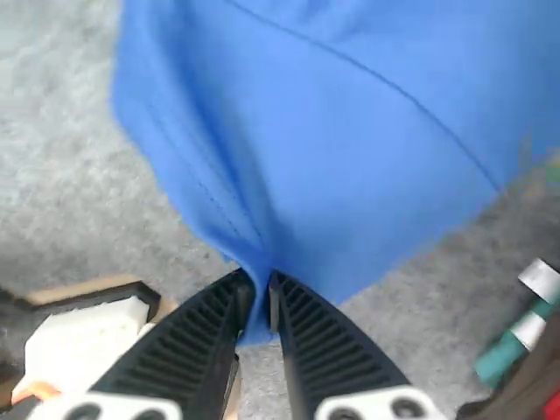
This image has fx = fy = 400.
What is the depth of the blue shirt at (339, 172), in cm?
17.1
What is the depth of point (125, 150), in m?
0.169
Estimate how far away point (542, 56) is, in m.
0.154
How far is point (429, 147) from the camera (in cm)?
15.9
